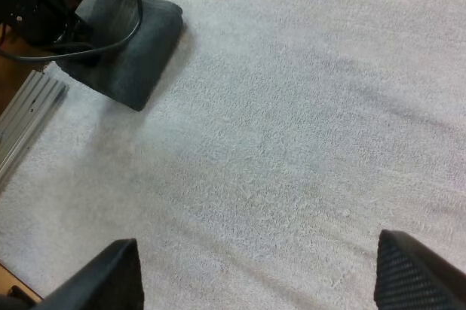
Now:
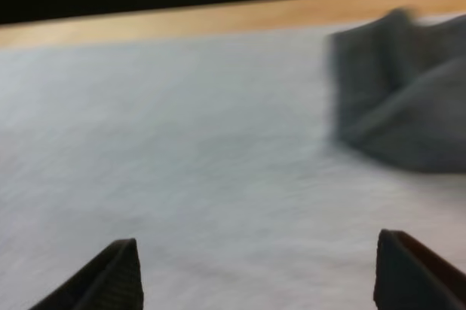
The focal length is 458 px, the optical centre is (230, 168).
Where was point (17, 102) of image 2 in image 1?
out of view
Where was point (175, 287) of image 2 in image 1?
[375, 129]
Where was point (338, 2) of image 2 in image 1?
out of view
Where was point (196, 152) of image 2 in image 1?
[419, 13]
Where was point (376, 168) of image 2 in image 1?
out of view
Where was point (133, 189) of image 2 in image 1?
[345, 37]
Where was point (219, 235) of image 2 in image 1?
[430, 92]
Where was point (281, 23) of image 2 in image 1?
out of view
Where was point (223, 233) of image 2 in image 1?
[435, 91]
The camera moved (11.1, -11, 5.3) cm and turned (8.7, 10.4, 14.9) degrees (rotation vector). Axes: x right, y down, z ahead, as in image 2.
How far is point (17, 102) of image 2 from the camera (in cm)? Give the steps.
Same point in image 1: out of view, so can't triangulate
Estimated depth ≈ 65.1 cm
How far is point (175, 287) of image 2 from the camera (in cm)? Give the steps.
Same point in image 1: (375, 129)
Lens distortion: small
With the camera's turn undone = (375, 129) rotated by (-8.7, -10.4, -14.9) degrees = (282, 174)
Shift in y = 174 − 287 = -113 px
Pixels from centre = 174 − 168 = 6 px
Depth = (focal length × move down − pixels from centre × move ahead) ÷ shift = (458 × (-11) − 6 × 5.3) ÷ (-113) = (-5038 − 31.8) ÷ (-113) = -5069.8 ÷ (-113) = 44.9 cm
